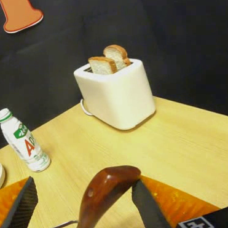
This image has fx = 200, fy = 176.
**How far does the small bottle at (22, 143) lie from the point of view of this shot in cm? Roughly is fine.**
I'd say 40 cm.

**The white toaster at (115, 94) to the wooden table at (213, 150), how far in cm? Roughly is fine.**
About 24 cm, straight-line.

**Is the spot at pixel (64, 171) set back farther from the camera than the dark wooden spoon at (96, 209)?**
Yes

